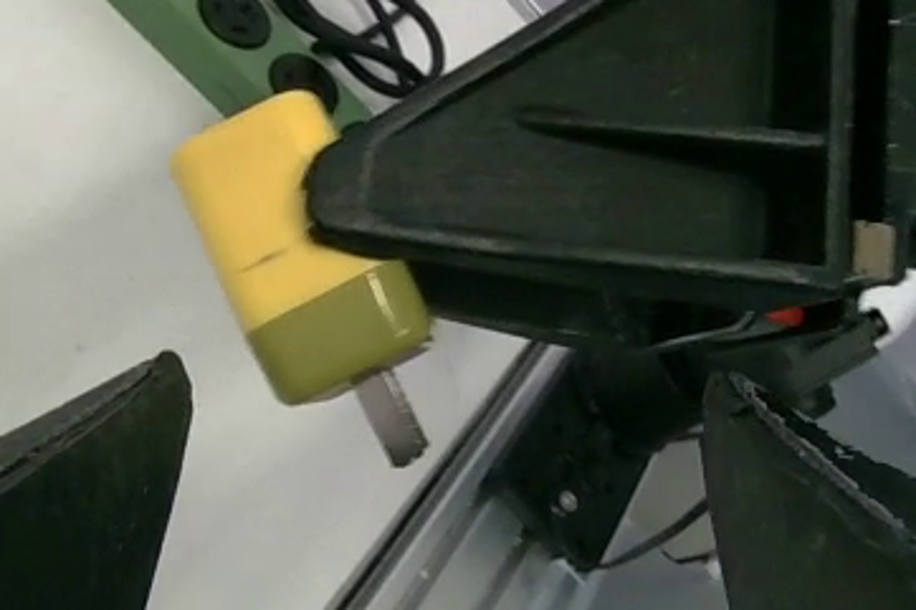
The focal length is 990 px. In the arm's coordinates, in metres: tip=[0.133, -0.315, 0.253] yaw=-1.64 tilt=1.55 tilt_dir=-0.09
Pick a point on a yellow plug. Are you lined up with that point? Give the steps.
Yellow plug: at (330, 317)
Where the gripper would land if lowered straight down: (401, 418)
Error right in the picture ≈ -0.020 m
Error up in the picture ≈ 0.007 m
Picture right, in the arm's axes = (cos(yaw), sin(yaw)) = (cos(-1.64), sin(-1.64)) = (-0.069, -0.998)
Picture up, in the arm's axes = (-sin(yaw), cos(yaw)) = (0.998, -0.069)
Move = error right × picture right + error up × picture up = -0.020 × (-0.069, -0.998) + 0.007 × (0.998, -0.069) = (0.008, 0.019) m
Target = tip + move = (0.133, -0.315) + (0.008, 0.019) = (0.141, -0.296) m
Length of the move = √(0.008² + 0.019²) = 0.021 m
Lined up (within 0.02 m)? 0.021 ≥ 0.02, so no
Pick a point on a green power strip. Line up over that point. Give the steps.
Green power strip: at (223, 36)
Where the gripper would land if lowered straight down: (401, 418)
Error right in the picture ≈ 0.006 m, after correcting for the viewing angle (in raw pixels, the point is left of the landing spot)
Error up in the picture ≈ 0.281 m
Picture right, in the arm's axes = (cos(yaw), sin(yaw)) = (cos(-1.64), sin(-1.64)) = (-0.069, -0.998)
Picture up, in the arm's axes = (-sin(yaw), cos(yaw)) = (0.998, -0.069)
Move = error right × picture right + error up × picture up = 0.006 × (-0.069, -0.998) + 0.281 × (0.998, -0.069) = (0.280, -0.025) m
Target = tip + move = (0.133, -0.315) + (0.280, -0.025) = (0.413, -0.340) m
Length of the move = √(0.280² + (-0.025)²) = 0.281 m
Lined up already (within 0.02 m)? 0.281 ≥ 0.02, so no
